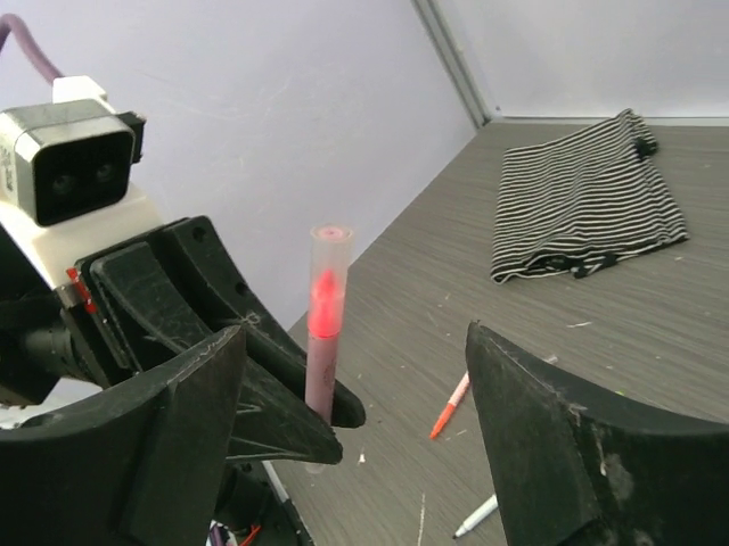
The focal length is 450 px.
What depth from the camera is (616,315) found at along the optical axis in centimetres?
46.8

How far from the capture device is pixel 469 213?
726 millimetres

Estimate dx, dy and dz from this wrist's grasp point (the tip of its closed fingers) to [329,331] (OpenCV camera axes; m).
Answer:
(-0.008, 0.001, 0.008)

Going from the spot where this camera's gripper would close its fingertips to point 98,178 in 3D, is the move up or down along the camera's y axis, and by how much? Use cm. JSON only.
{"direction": "up", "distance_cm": 6.0}

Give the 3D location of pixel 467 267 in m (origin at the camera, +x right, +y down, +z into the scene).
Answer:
(0.157, -0.015, 0.645)

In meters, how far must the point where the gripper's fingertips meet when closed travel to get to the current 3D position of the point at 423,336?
0.470

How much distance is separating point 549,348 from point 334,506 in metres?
0.302

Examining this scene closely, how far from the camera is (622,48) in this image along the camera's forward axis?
0.606 m

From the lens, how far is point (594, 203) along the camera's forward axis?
0.571m

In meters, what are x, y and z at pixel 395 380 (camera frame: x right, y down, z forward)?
(0.049, 0.133, 0.582)

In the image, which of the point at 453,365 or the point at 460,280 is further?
the point at 460,280

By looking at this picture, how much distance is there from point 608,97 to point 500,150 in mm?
182

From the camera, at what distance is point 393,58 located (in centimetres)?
80.8

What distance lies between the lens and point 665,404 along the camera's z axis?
0.388 metres

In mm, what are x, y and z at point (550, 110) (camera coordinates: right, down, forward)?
(339, -295, 782)

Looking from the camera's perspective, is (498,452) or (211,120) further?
(211,120)

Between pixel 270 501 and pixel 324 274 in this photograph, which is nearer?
pixel 324 274

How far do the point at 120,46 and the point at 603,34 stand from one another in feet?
2.188

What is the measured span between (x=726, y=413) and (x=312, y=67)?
0.709 metres

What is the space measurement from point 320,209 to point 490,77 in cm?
40.5

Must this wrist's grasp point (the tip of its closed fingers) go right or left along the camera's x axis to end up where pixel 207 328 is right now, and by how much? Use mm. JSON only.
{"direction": "left", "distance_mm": 61}

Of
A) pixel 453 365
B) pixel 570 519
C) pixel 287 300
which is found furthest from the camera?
pixel 287 300

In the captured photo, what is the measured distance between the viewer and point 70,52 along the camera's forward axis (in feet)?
1.923

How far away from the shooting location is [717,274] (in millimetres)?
436

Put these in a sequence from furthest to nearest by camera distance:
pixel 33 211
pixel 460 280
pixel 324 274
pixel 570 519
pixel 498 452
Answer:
pixel 460 280
pixel 33 211
pixel 324 274
pixel 498 452
pixel 570 519

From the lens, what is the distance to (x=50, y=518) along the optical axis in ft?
0.199

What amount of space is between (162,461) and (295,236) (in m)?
0.748
